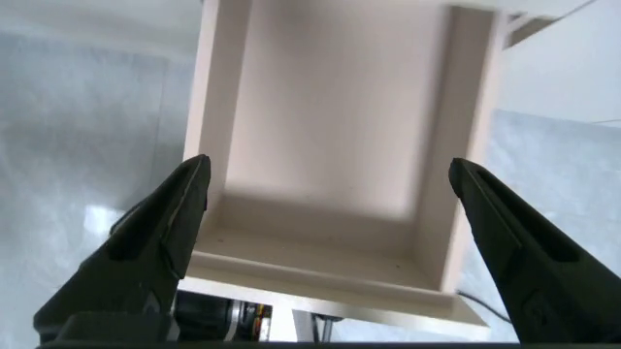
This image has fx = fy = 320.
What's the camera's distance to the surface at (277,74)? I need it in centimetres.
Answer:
47.0
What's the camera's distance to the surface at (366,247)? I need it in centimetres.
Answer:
49.4
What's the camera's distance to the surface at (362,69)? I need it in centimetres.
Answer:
46.2
